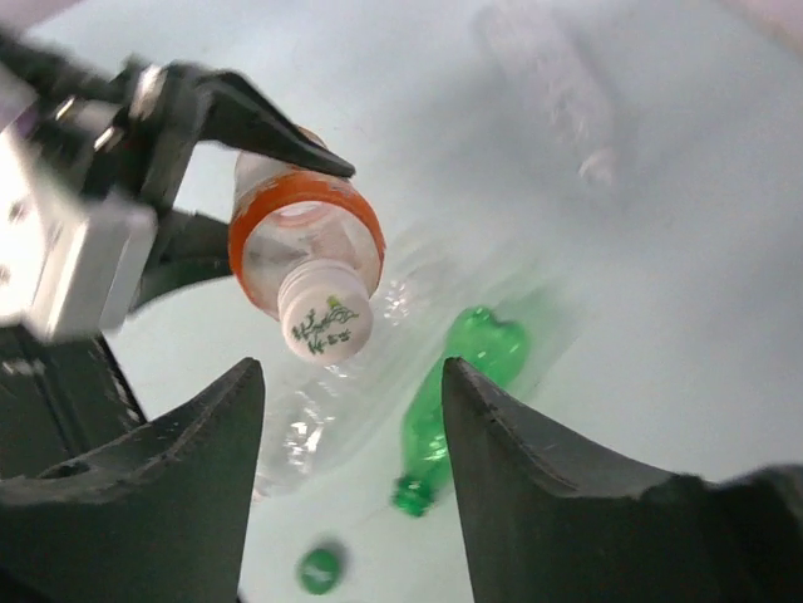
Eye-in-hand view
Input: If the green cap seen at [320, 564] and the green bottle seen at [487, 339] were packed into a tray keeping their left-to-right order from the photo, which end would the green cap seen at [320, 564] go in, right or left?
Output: left
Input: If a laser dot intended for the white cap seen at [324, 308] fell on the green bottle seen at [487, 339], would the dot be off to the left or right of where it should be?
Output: right
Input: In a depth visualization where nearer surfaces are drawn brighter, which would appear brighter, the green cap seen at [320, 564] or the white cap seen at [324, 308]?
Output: the white cap
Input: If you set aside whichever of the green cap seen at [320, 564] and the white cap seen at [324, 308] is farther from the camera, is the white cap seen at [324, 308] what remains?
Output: yes
